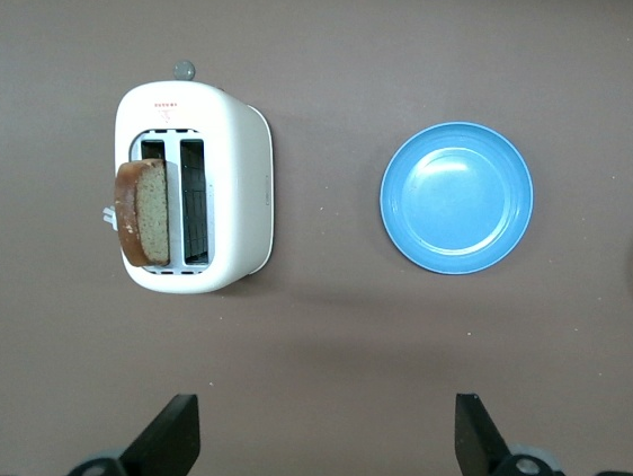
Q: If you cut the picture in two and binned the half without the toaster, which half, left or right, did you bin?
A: Right
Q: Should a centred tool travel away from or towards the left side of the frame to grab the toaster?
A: Towards
